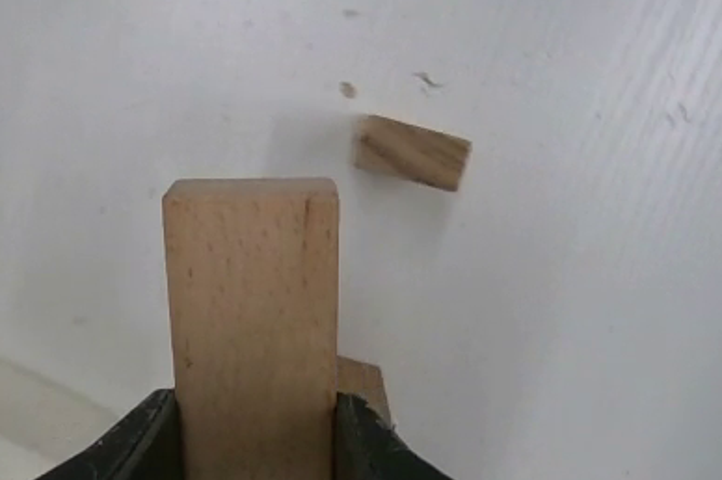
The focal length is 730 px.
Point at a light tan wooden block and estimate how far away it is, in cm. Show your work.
Pixel: (252, 244)
Opposite edges: (177, 394), (334, 394)
Size in the image = 334 − 177 = 157 px
Real size ≈ 2.9 cm
Distance = focal length × real size / size in the image = 730 × 2.9 / 157 = 13.5 cm
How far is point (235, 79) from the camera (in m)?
0.252
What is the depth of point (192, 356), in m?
0.133
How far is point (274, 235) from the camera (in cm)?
12.5
